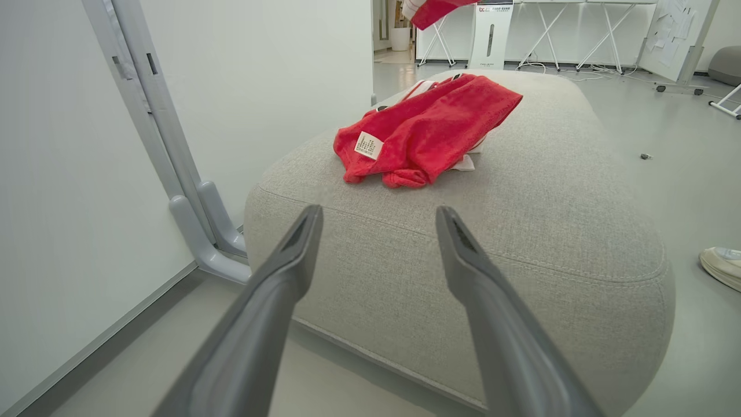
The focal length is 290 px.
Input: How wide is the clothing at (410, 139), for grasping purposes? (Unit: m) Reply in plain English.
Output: The estimated width of the clothing at (410, 139) is 0.097 m.
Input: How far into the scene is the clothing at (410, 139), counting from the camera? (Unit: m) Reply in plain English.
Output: From the viewpoint of this photo, the clothing at (410, 139) is 0.335 m away.
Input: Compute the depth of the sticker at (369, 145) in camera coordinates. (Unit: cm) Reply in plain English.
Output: The camera sees the sticker at (369, 145) at a depth of 33.8 cm.
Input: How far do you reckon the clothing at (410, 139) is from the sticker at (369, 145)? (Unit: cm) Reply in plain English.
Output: Measured in 3D, the distance from the clothing at (410, 139) to the sticker at (369, 145) is 4.9 cm.
